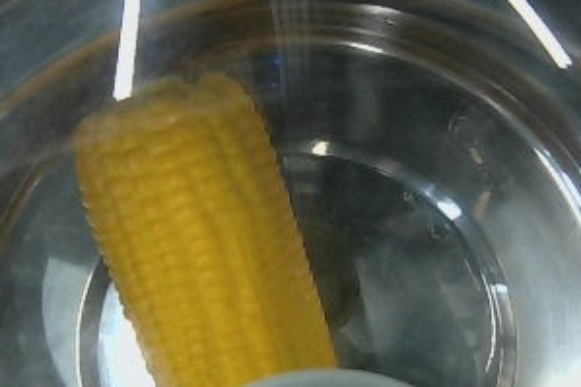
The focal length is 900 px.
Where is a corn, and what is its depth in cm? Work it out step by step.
Location: (175, 162)
Edges: (111, 277), (288, 206)
Size in the image = √((288 − 111)² + (277 − 206)²) = 191 px
True size ≈ 4.9 cm
Depth = focal length × true size ÷ size in the image = 900 × 4.9 ÷ 191 = 23.1 cm
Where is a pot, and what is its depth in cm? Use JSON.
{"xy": [578, 230], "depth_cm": 23.8}
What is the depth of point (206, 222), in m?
0.218
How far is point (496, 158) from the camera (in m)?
0.244
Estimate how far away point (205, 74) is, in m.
0.212
